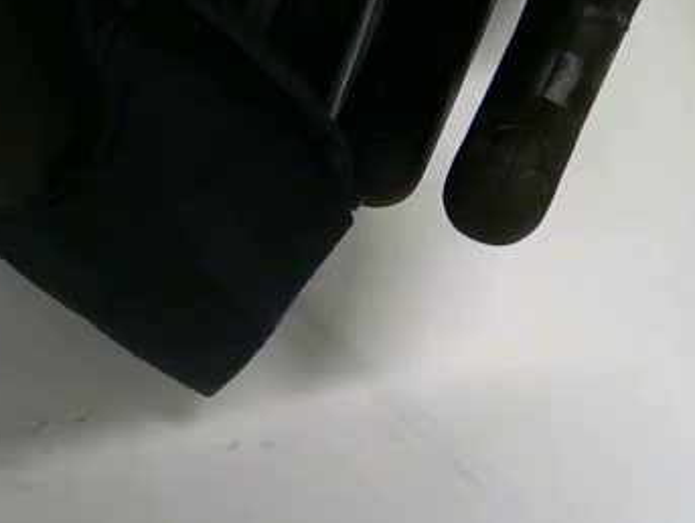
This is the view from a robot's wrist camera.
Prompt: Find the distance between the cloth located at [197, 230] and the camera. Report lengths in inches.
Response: It's roughly 4.2 inches from the lens.

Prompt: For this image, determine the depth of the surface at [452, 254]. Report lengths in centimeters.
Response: 19.6 centimeters from the camera.

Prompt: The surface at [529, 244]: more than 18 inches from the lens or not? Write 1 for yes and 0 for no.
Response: 0

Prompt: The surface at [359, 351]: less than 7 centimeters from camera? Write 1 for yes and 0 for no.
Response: 0

